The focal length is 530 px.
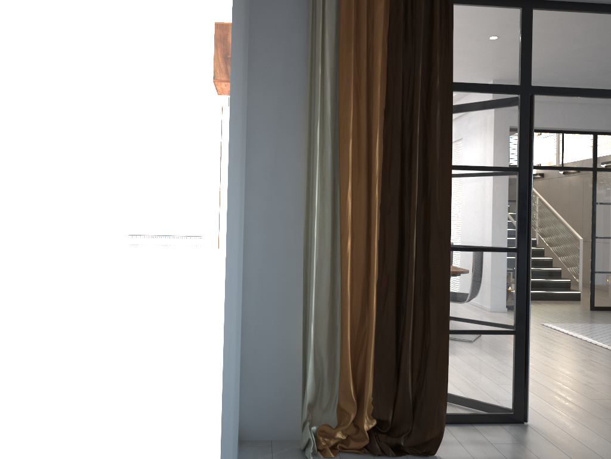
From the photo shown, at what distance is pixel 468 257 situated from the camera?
3.35 metres

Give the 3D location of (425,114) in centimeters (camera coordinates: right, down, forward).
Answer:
(68, -57, 300)

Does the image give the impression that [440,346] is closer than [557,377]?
Yes

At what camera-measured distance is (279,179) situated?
3032mm

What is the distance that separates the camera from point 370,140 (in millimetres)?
3013

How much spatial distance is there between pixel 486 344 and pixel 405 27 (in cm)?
201

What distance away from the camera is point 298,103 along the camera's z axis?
3.04 metres

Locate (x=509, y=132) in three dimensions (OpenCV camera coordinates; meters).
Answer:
(1.30, -0.53, 3.38)

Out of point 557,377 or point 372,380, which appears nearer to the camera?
point 372,380

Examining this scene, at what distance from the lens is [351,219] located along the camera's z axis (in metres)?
2.95

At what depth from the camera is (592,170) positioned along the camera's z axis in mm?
8000

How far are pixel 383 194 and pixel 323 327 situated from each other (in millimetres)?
820

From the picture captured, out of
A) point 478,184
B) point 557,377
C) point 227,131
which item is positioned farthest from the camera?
point 227,131

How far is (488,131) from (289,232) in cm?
144

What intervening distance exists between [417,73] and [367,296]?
1.28 m

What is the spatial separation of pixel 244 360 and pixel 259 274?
0.50 metres

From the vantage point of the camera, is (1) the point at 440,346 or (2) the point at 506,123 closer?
(1) the point at 440,346

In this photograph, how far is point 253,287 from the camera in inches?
119

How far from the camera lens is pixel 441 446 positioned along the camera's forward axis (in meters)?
2.99

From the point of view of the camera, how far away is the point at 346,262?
115 inches

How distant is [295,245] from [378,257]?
0.48 metres

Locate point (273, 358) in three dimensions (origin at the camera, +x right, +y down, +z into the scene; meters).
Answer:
(-0.18, 0.81, 3.02)

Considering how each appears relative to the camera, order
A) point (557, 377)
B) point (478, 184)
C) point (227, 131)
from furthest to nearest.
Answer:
point (227, 131) > point (557, 377) > point (478, 184)
